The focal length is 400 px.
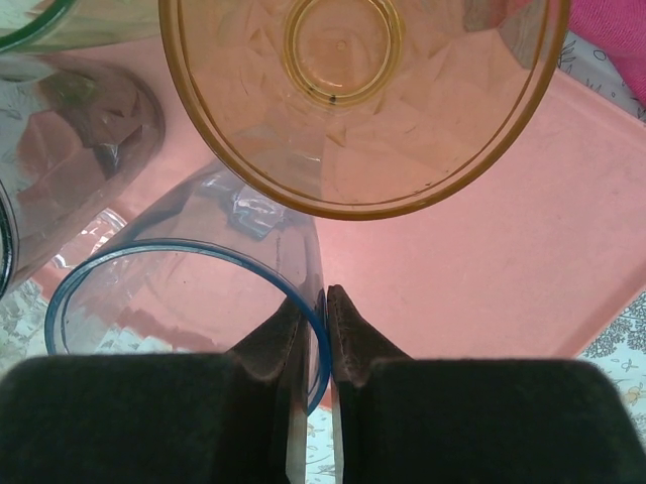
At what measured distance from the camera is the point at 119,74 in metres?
0.200

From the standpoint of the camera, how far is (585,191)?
0.240m

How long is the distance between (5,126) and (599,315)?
33.7cm

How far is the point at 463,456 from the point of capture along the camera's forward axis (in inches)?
1.19

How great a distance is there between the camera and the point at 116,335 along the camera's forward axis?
0.141 metres

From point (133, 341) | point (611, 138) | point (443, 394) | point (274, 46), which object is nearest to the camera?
point (443, 394)

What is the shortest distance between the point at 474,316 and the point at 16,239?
0.863 feet

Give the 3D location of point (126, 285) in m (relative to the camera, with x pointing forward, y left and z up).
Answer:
(0.146, 0.073, -0.017)

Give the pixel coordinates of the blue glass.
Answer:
(183, 304)

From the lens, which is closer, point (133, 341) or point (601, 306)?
point (133, 341)

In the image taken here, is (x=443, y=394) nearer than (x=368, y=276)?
Yes

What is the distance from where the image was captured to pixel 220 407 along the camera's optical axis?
3.2 centimetres

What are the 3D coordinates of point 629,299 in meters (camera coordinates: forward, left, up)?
(0.268, -0.207, -0.041)

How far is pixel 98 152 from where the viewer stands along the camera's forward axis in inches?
5.68

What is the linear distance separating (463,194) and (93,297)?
0.201 metres

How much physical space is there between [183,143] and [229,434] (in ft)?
0.727

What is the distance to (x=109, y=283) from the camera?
5.31 inches

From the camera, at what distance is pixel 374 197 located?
10.0 centimetres
